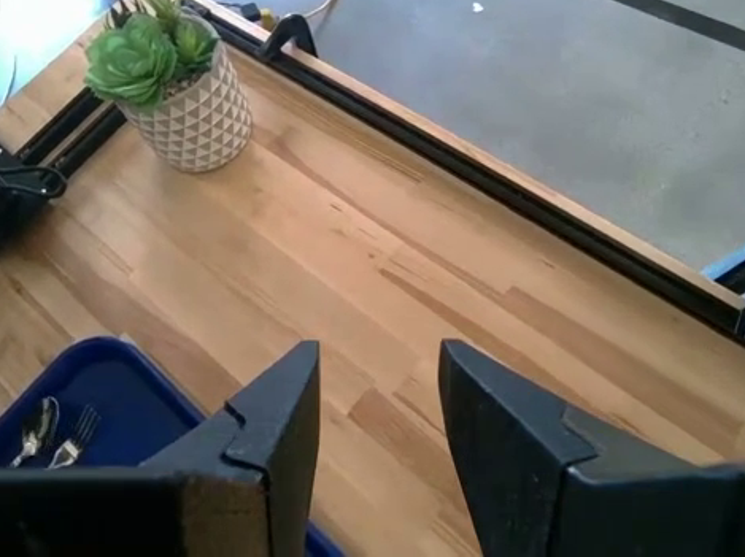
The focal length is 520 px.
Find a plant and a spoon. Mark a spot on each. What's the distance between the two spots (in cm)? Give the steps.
Plant: at (153, 49), depth: about 49.9 cm
Spoon: at (38, 424), depth: about 53.7 cm
Difference across the image: about 40.0 cm
Depth difference = 53.7 - 49.9 = 3.8 cm
Straight-line distance = sqrt(difference across the image^2 + depth difference^2) = sqrt(40.0^2 + 3.8^2) = 40.2 cm
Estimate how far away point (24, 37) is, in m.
2.156
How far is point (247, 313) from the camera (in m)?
0.556
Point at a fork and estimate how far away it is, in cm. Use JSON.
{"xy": [70, 448], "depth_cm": 52.4}
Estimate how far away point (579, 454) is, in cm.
6.1
